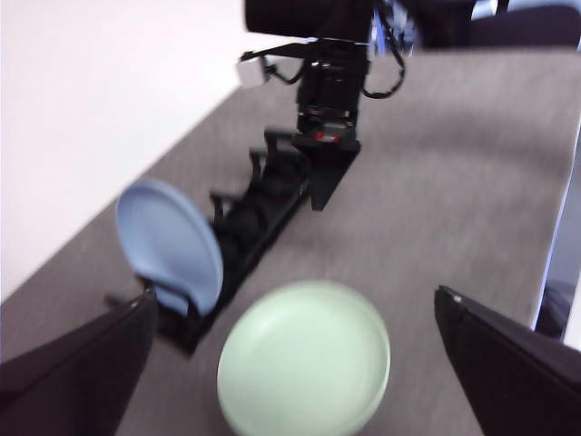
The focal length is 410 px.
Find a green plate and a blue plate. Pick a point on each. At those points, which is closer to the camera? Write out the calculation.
Green plate: pixel (303, 368), depth ≈ 48.2 cm
Blue plate: pixel (170, 247), depth ≈ 57.5 cm
Depths: 48.2 < 57.5
Answer: green plate
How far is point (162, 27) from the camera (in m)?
0.890
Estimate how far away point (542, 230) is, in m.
0.530
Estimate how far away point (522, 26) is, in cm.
155.3
